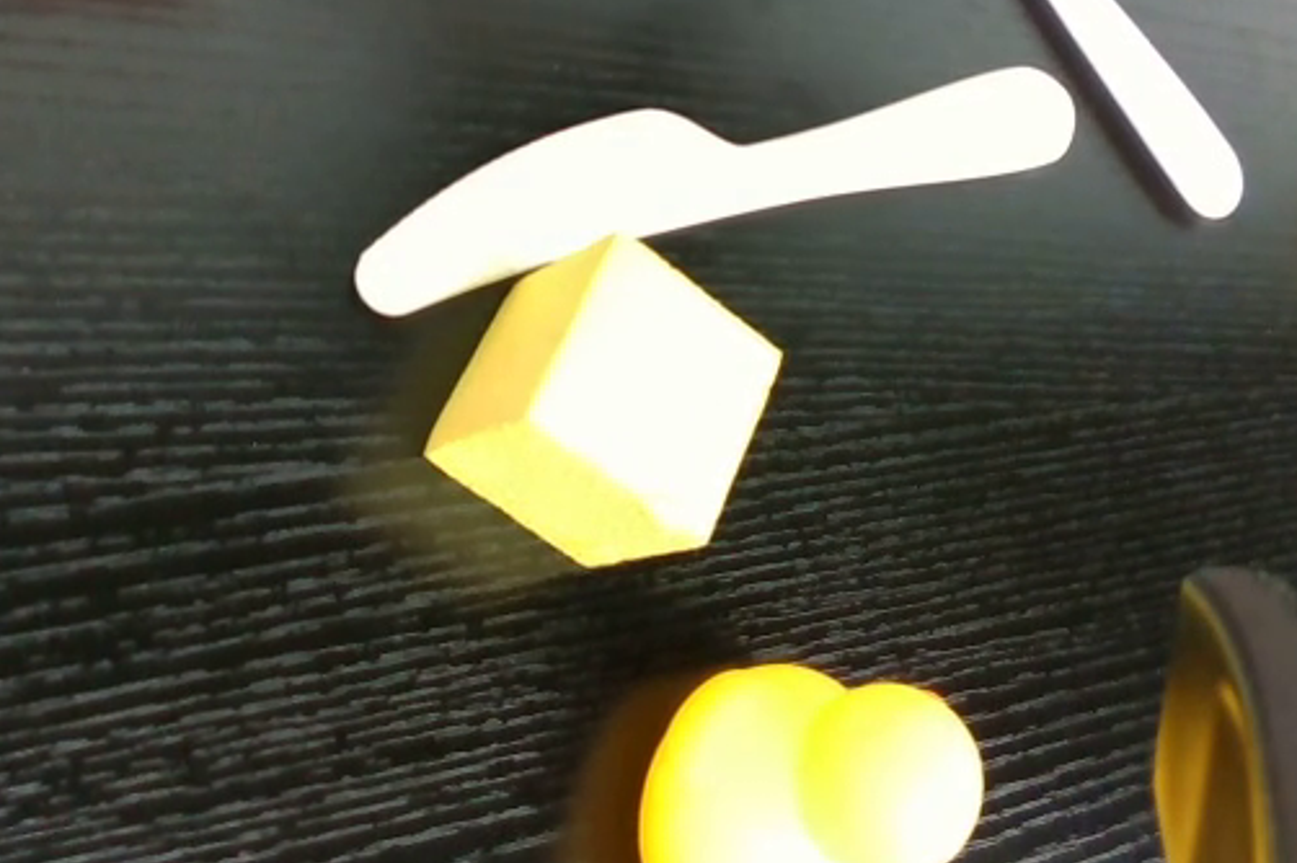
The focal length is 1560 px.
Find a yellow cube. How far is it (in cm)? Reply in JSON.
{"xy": [605, 406], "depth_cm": 22.4}
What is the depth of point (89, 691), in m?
0.211
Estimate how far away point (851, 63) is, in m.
0.332
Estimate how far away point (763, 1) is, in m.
0.326
